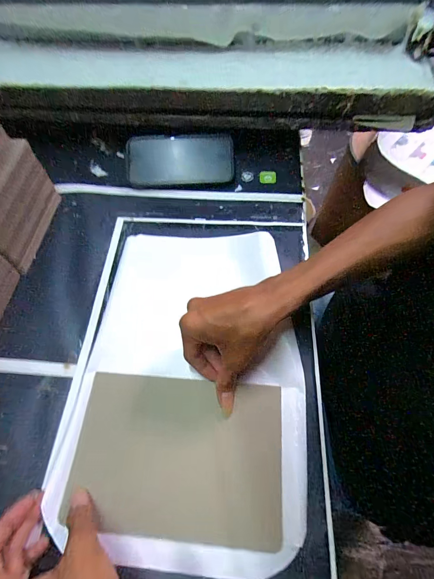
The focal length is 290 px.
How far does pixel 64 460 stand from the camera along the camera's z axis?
0.998ft

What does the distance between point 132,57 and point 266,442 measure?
0.614 m

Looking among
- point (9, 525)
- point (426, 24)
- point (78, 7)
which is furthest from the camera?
point (78, 7)

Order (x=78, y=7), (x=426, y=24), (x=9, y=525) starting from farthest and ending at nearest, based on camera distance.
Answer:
(x=78, y=7), (x=426, y=24), (x=9, y=525)

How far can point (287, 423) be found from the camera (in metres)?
0.316

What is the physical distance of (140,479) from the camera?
28.9cm

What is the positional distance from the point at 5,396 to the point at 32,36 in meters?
0.570

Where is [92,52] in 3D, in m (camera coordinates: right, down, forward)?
(-0.213, -0.404, 0.500)

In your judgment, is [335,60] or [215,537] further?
[335,60]

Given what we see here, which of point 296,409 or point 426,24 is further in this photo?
point 426,24

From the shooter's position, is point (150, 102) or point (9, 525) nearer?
point (9, 525)

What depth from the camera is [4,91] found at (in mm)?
439

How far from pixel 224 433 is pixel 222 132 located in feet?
1.440

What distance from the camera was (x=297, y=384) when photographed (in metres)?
0.326

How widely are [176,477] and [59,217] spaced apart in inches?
15.11

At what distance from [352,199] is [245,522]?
27.54 inches

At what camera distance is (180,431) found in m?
0.310

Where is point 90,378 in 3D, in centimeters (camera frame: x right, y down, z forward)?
(-14.7, 10.3, 33.9)

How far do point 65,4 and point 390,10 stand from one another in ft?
1.564

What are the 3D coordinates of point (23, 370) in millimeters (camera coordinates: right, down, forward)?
(-228, 95, 344)

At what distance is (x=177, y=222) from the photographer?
17.35 inches

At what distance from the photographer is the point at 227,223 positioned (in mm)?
436

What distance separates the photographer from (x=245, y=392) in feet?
1.064
